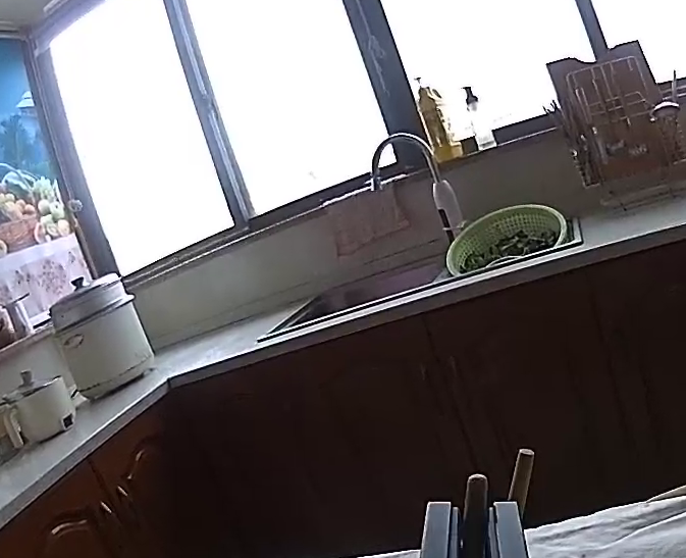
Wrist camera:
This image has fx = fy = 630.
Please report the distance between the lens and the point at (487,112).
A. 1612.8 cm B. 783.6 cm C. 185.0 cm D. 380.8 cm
C
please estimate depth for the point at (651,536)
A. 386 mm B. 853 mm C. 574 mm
A
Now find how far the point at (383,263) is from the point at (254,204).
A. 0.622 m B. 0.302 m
A
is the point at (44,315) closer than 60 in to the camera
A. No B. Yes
A
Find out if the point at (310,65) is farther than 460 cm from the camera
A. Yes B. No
B
